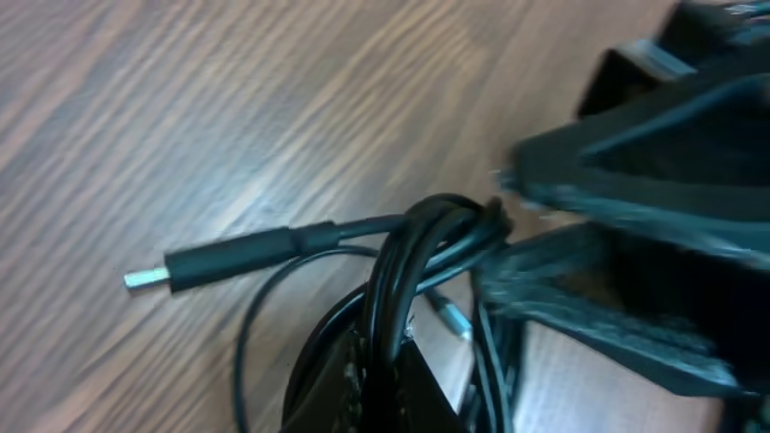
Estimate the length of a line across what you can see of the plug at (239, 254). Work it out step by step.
True size ~ 11.3 cm
Endpoints: (125, 285), (338, 228)
Size in pixels = sqrt((338 - 125)**2 + (285 - 228)**2) = 220 px
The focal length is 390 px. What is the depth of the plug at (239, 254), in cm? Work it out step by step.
Depth = focal length * true size / size in pixels = 390 * 11.3 / 220 = 20.0 cm
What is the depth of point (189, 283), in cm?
20.5
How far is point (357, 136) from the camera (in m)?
0.247
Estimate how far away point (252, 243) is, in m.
0.217
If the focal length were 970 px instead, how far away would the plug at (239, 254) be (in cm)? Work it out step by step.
Depth = focal length * true size / size in pixels = 970 * 11.3 / 220 = 49.8 cm
